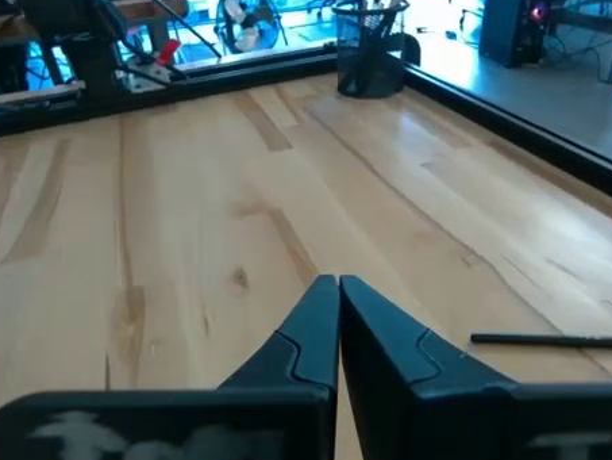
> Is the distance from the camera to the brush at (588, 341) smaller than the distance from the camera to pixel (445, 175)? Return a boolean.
true
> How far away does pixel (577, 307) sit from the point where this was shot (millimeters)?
approximately 241 millimeters
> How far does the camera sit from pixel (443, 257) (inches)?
approximately 11 inches
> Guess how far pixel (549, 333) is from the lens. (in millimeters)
approximately 230 millimeters
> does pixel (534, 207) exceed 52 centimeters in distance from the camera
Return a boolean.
false
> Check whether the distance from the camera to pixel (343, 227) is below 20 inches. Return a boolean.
true
